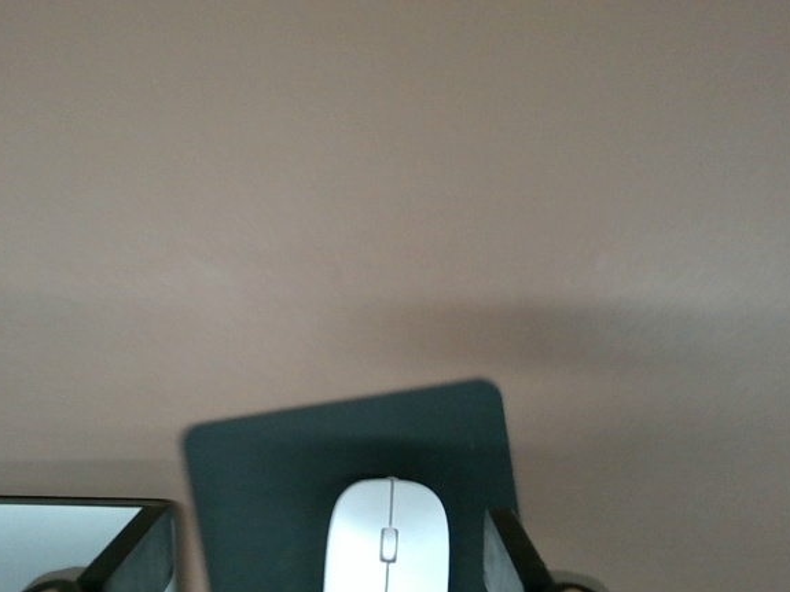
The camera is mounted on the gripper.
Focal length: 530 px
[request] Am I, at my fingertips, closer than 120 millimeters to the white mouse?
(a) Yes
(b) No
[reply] a
